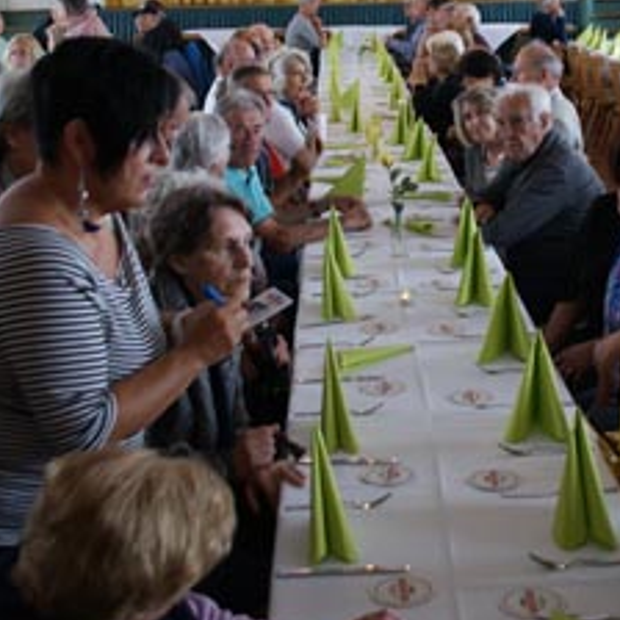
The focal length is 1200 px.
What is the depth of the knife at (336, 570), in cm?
184.0
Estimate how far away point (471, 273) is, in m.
3.307
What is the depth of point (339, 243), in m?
3.539
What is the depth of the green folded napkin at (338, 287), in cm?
321.1
